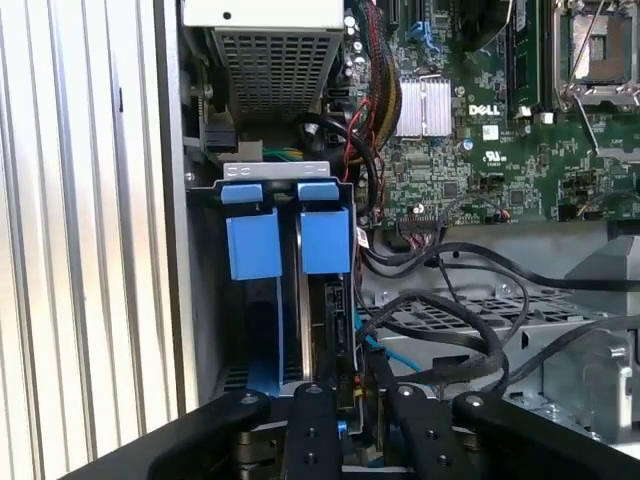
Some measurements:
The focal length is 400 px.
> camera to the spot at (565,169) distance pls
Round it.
33 centimeters
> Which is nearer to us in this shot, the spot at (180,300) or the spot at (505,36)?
The spot at (180,300)
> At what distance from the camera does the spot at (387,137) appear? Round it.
25 centimeters
